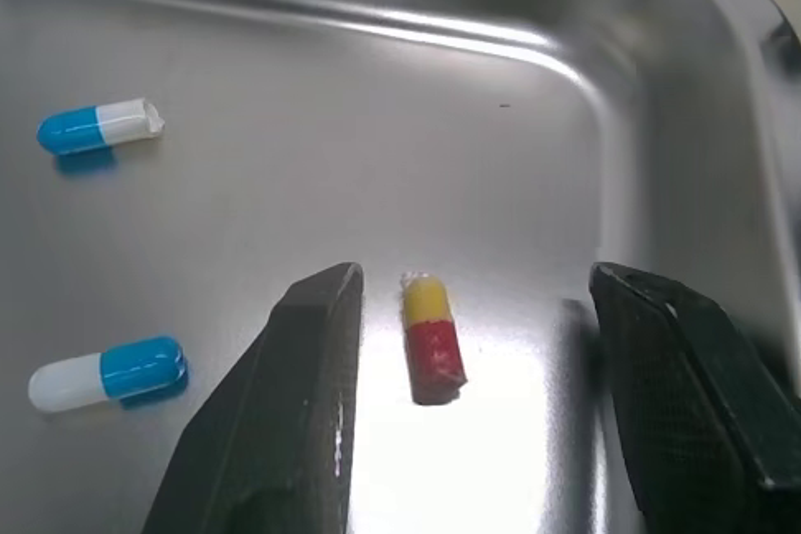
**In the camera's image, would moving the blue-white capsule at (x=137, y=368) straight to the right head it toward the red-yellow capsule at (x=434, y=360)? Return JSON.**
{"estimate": "yes"}

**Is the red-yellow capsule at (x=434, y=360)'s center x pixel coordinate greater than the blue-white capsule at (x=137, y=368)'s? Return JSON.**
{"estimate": "yes"}

